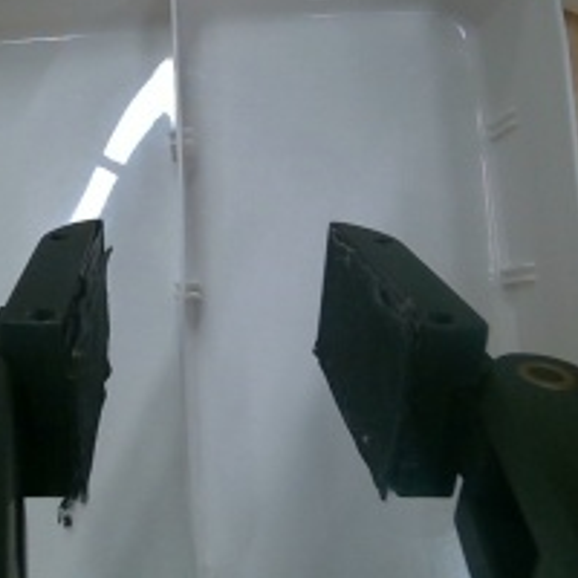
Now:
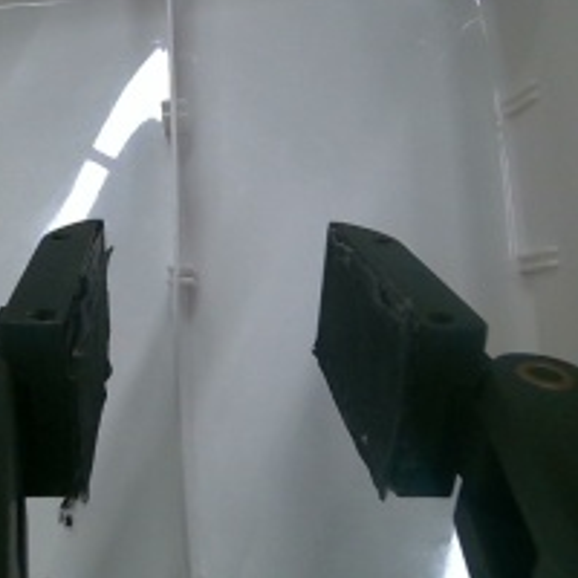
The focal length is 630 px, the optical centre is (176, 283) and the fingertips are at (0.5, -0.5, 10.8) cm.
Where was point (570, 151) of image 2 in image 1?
[548, 173]
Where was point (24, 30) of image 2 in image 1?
[42, 62]
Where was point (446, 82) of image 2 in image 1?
[433, 107]
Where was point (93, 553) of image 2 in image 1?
[95, 554]
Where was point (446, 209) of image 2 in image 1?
[434, 222]
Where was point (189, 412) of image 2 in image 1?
[197, 416]
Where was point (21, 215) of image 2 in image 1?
[38, 229]
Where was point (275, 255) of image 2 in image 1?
[276, 267]
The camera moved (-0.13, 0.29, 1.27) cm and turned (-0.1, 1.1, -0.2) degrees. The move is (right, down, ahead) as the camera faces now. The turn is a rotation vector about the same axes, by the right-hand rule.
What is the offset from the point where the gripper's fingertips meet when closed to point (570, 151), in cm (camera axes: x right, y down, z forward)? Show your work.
Match in image 1: (548, 173)
Lens distortion: small
Corrected for the turn = (548, 173) rotated by (0.1, -1.1, 0.2) degrees = (532, 174)
Parallax in x = 532 - 570 = -38 px
Pixels from centre = 532 - 176 = 356 px
Depth = (focal length * move right - pixels from centre * move ahead) / parallax = (630 * (-0.13) - 356 * 1.27) / (-38) = (-81.9 - 452.12) / (-38) = -534.02 / (-38) = 14.1 cm
Right of the camera = (x - centre x) * depth / focal length = (570 - 176) * 14.1 / 630 = 8.8 cm
Down from the camera = (y - centre y) * depth / focal length = (151 - 283) * 14.1 / 630 = -3.0 cm
Offset = (right, down, depth) - fingertips = (8.8, -3.0, 14.1) - (0.5, -0.5, 10.8) = (8.3, -2.5, 3.3) cm
Would closing now pinch that exact spot? no
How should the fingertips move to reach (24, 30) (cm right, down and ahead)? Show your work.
Match in image 1: (42, 62)
Lens distortion: small
Corrected for the turn = (42, 62) rotated by (0.1, -1.1, 0.2) degrees = (30, 59)
Parallax in y = 59 - 30 = 29 px
Pixels from centre = 59 - 283 = -224 px
Depth = (focal length * move down - pixels from centre * move ahead) / parallax = (630 * 0.29 - (-224) * 1.27) / 29 = (182.7 - (-284.48)) / 29 = 467.18 / 29 = 16.1 cm
Right of the camera = (x - centre x) * depth / focal length = (24 - 176) * 16.1 / 630 = -3.9 cm
Down from the camera = (y - centre y) * depth / focal length = (30 - 283) * 16.1 / 630 = -6.5 cm
Offset = (right, down, depth) - fingertips = (-3.9, -6.5, 16.1) - (0.5, -0.5, 10.8) = (-4.4, -6.0, 5.3) cm
Would closing now pinch that exact spot? no
